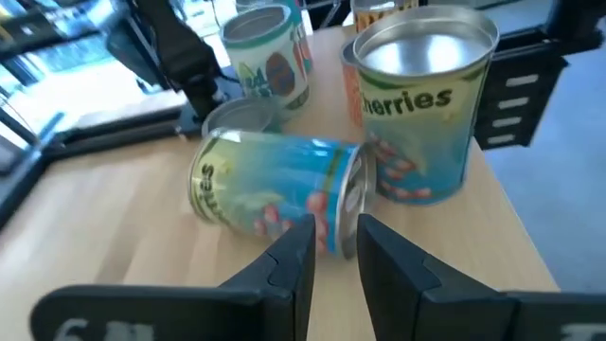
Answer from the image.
Of the statements the orange can seen at (346, 51) is nearer or the small can seen at (270, 178) is nearer, regarding closeness to the lens, which one holds?
the small can is nearer
Would a line sliding down from the top of the photo reach the orange can seen at (346, 51) before the small can seen at (270, 178)?
yes
Switching sharp focus from the orange can seen at (346, 51) to the small can seen at (270, 178), should the focus distance move farther or nearer?
nearer
